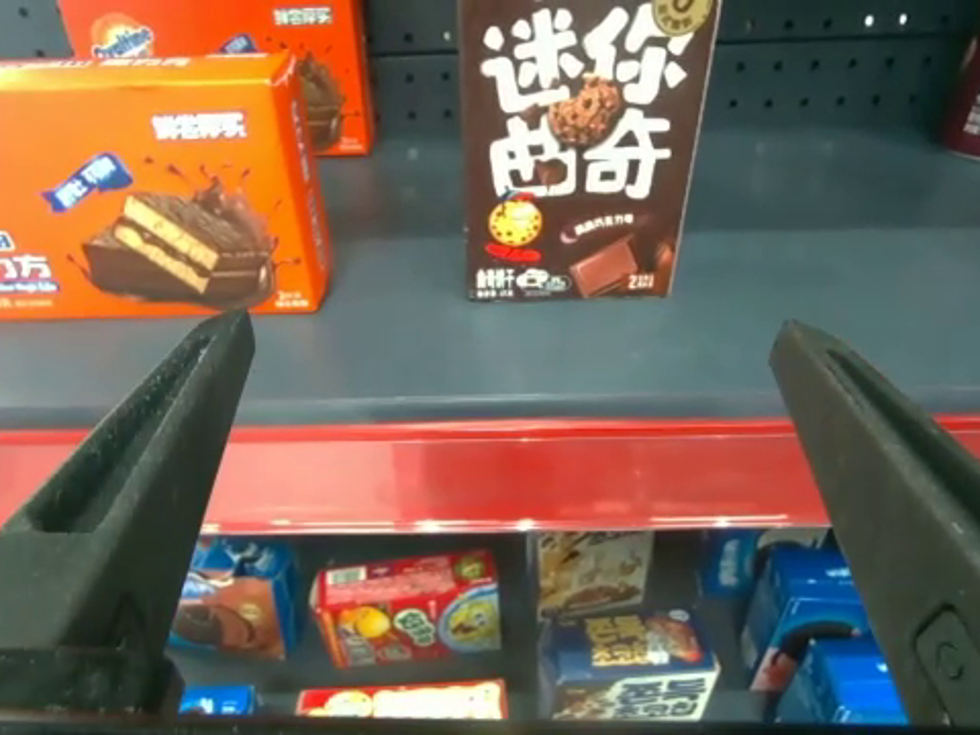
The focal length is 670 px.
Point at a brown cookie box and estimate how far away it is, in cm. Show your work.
Position in the image: (593, 145)
Endpoints: (464, 151), (695, 151)
Apparent span = 695 − 464 = 231 px
Physical span ≈ 8.7 cm
Distance from the camera = focal length × physical span ÷ apparent span = 670 × 8.7 ÷ 231 = 25.2 cm
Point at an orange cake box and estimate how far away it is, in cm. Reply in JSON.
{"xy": [115, 197], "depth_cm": 27.1}
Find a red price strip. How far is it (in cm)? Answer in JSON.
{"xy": [480, 470], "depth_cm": 24.9}
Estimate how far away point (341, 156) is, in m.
0.447
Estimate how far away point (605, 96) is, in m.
0.240
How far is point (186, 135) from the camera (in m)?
0.255
